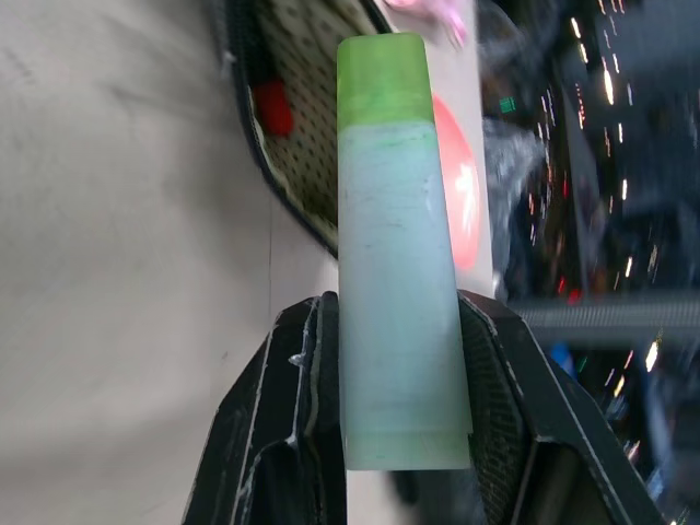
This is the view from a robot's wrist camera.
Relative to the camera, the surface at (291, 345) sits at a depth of 7 cm.
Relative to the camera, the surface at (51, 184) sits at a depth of 16 cm.
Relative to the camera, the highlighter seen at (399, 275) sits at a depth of 9 cm.
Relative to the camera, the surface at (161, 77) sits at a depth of 20 cm.
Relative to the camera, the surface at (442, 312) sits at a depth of 8 cm.
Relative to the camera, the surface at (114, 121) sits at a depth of 18 cm.
